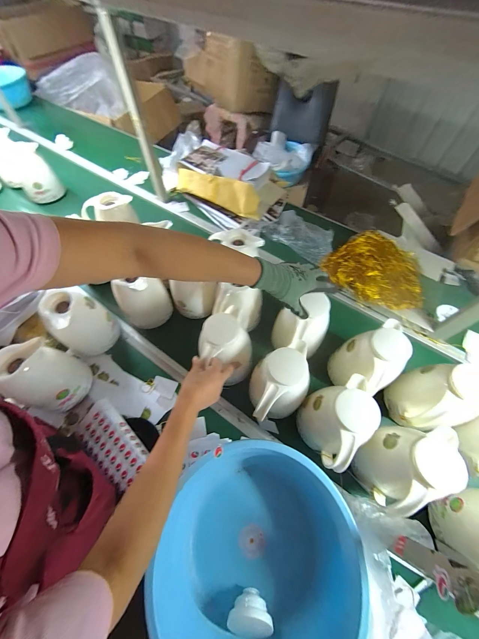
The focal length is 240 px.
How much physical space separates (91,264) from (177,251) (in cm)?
10.8

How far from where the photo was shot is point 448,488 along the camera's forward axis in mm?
406

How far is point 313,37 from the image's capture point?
232 mm

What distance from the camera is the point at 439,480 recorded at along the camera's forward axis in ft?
1.348

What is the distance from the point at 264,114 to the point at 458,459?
2.393 metres

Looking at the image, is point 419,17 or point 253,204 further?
point 253,204

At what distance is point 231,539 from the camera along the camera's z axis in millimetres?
536

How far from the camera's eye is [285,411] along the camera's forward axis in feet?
1.865

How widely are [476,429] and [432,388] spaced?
13.9 centimetres

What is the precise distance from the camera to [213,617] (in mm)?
463

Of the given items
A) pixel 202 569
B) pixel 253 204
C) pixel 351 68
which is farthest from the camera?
pixel 253 204

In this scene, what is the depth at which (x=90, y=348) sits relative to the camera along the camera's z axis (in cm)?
71.2

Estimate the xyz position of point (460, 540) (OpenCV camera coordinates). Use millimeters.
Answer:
(450, 450, 484)

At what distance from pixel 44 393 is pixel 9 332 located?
0.913ft

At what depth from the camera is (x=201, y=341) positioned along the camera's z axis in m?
0.542

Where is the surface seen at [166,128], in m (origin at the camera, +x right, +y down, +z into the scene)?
(-0.551, -1.441, 1.794)

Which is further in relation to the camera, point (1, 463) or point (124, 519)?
point (124, 519)

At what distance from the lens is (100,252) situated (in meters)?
0.290

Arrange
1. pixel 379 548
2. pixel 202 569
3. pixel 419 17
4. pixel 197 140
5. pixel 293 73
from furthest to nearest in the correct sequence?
pixel 197 140 > pixel 202 569 > pixel 379 548 > pixel 293 73 > pixel 419 17

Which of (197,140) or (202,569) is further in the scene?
(197,140)

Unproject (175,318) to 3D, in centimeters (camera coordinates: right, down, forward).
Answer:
(-25.3, -0.2, 93.3)

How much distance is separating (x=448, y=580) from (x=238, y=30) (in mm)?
704

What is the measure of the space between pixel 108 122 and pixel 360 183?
1.849 m
